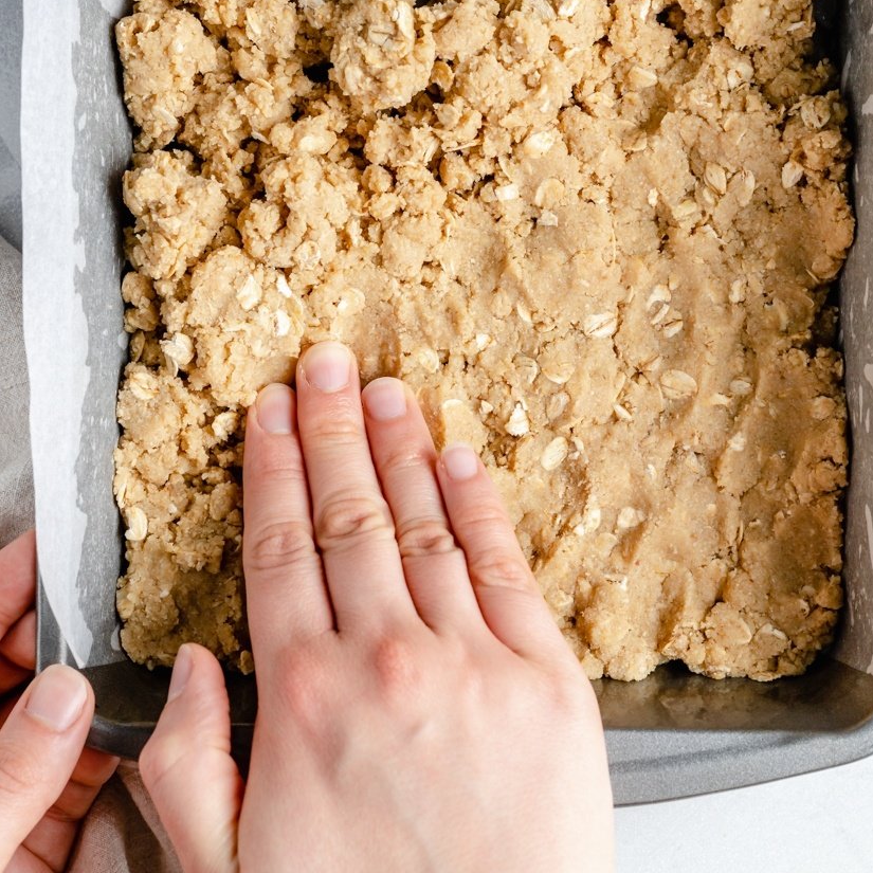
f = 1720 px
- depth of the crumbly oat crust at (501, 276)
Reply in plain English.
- Looking through the camera, the crumbly oat crust at (501, 276) is about 462 mm away.
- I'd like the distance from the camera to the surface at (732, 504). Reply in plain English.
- The distance from the camera to the surface at (732, 504) is 465 mm.
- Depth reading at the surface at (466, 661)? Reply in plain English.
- The surface at (466, 661) appears at a camera distance of 418 mm.
